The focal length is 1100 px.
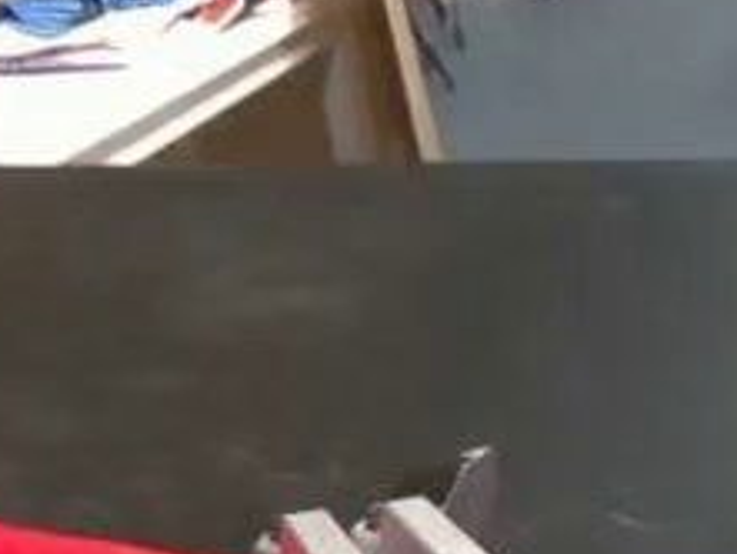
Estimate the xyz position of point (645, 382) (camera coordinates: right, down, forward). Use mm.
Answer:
(111, 43, 438)

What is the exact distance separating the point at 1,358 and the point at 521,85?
117.05 inches

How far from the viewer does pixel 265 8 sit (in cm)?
121.2

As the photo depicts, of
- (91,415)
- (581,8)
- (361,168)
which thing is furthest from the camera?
(581,8)

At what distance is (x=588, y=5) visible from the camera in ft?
13.363

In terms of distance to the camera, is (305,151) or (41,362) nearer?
(41,362)

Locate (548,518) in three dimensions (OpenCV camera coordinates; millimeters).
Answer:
(63, 84, 383)

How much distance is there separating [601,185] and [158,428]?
27.0cm

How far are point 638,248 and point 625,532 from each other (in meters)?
0.208

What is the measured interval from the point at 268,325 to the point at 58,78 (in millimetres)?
626

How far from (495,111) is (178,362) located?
2.796 meters

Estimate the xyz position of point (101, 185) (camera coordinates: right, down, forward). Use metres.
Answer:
(-0.170, -0.062, 0.795)

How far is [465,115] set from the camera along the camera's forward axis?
3.278m

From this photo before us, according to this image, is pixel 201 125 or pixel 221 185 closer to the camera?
pixel 221 185

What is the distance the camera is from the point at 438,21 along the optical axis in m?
4.149

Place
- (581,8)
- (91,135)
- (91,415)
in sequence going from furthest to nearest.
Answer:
(581,8) > (91,135) > (91,415)

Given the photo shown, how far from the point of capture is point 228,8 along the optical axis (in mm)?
1168

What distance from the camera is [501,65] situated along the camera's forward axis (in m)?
3.641

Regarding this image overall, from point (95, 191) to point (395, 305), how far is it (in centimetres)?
30.9

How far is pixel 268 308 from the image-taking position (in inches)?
22.66

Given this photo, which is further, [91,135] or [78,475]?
[91,135]

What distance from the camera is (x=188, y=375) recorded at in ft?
1.758

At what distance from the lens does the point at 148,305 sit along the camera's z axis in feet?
2.006
